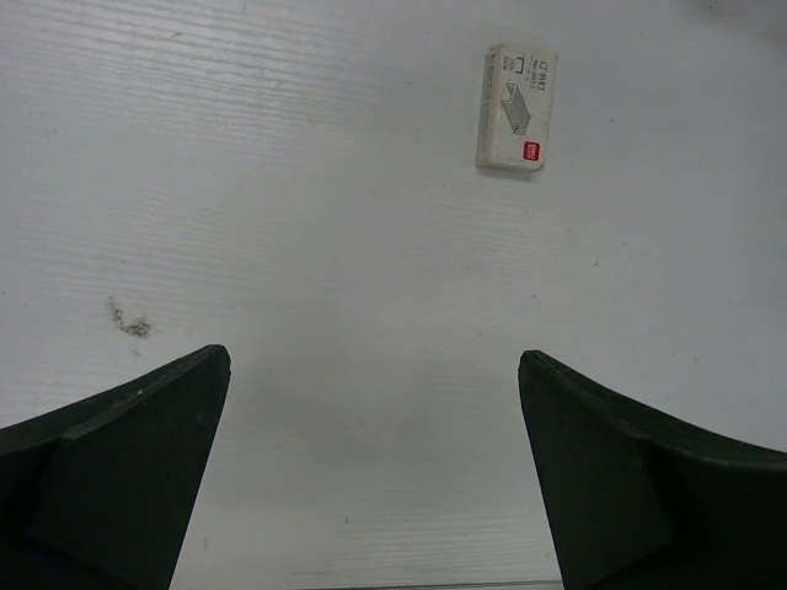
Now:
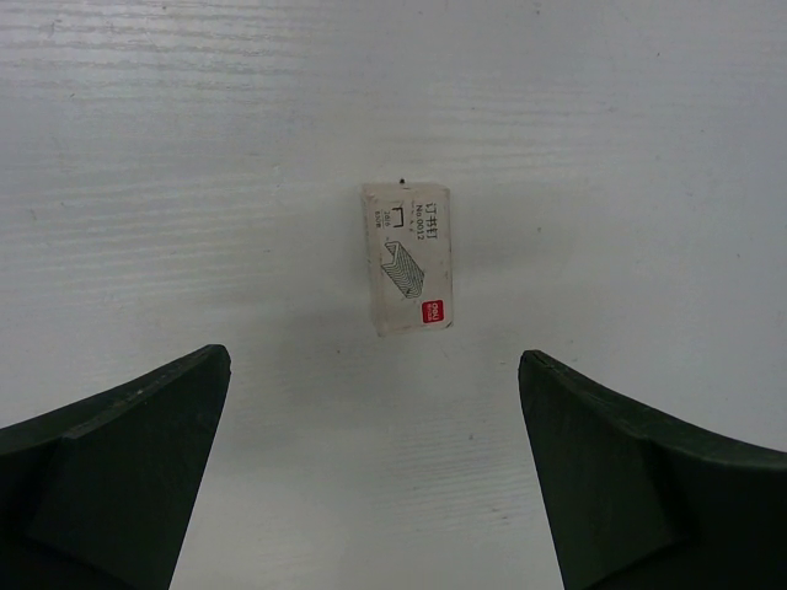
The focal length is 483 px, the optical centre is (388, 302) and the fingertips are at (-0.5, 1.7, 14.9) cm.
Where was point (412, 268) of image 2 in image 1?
[523, 109]
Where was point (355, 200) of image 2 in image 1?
[483, 59]
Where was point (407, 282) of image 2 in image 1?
[517, 120]
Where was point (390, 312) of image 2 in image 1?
[499, 142]
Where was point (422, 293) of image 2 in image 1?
[526, 133]
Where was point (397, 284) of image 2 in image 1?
[510, 120]
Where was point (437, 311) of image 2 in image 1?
[534, 152]
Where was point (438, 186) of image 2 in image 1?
[549, 54]
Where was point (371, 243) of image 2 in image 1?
[495, 84]
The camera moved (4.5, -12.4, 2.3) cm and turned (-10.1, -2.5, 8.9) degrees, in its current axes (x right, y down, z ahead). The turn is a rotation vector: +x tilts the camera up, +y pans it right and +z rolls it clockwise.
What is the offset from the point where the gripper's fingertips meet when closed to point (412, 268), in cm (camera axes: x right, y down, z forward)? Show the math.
In image 1: (523, 109)
Lens distortion: small
Without the rotation = (523, 109) rotated by (10.1, 2.5, -8.9) degrees = (518, -25)
Shift in y = -25 - 268 = -293 px
Pixels from centre = -25 - 302 = -327 px
Depth = (focal length * move down - pixels from centre * move ahead) / shift = (483 * (-12.4) - (-327) * 2.3) / (-293) = (-5989.2 - (-752.1)) / (-293) = -5237.1 / (-293) = 17.9 cm
Right of the camera = (x - centre x) * depth / focal length = (412 - 388) * 17.9 / 483 = 0.9 cm
Down from the camera = (y - centre y) * depth / focal length = (268 - 302) * 17.9 / 483 = -1.3 cm
Offset = (right, down, depth) - fingertips = (0.9, -1.3, 17.9) - (-0.5, 1.7, 14.9) = (1.4, -3.0, 3.0) cm
Between the fingers? no
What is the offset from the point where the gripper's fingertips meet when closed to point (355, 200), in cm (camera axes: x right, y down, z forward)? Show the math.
In image 1: (483, 59)
Lens distortion: small
Without the rotation = (483, 59) rotated by (10.1, 2.5, -8.9) degrees = (467, -78)
Shift in y = -78 - 200 = -278 px
Pixels from centre = -78 - 302 = -380 px
Depth = (focal length * move down - pixels from centre * move ahead) / shift = (483 * (-12.4) - (-380) * 2.3) / (-278) = (-5989.2 - (-874)) / (-278) = -5115.2 / (-278) = 18.4 cm
Right of the camera = (x - centre x) * depth / focal length = (355 - 388) * 18.4 / 483 = -1.3 cm
Down from the camera = (y - centre y) * depth / focal length = (200 - 302) * 18.4 / 483 = -3.9 cm
Offset = (right, down, depth) - fingertips = (-1.3, -3.9, 18.4) - (-0.5, 1.7, 14.9) = (-0.8, -5.6, 3.5) cm
Between the fingers? no
